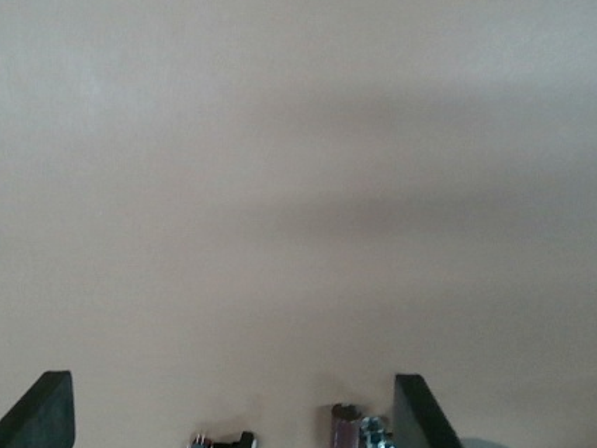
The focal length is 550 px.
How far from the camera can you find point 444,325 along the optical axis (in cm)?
53.9

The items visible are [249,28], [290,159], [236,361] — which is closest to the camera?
[249,28]

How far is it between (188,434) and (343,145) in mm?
321

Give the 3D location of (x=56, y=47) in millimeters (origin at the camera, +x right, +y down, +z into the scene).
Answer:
(-206, -151, 445)

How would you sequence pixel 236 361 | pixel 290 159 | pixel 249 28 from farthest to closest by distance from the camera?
1. pixel 236 361
2. pixel 290 159
3. pixel 249 28

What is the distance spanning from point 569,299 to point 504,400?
0.393 ft

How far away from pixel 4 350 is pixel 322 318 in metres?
0.304

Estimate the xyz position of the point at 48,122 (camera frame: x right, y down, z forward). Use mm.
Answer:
(-219, -88, 459)

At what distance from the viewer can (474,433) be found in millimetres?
571

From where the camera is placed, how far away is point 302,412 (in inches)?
21.59

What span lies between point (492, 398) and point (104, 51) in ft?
1.625

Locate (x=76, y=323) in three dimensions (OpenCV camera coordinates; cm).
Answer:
(-20.9, 9.4, 50.5)

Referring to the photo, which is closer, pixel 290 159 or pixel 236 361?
pixel 290 159

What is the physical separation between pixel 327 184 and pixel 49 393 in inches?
15.00

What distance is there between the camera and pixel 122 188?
1.572ft

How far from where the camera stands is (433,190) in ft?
1.661

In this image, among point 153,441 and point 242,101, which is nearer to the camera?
point 242,101

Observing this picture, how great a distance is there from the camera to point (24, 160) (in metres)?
0.465

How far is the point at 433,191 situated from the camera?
0.506 metres

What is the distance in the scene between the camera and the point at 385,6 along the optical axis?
0.463 meters

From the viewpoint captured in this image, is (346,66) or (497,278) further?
(497,278)

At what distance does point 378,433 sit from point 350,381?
0.057 meters

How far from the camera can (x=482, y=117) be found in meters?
0.494
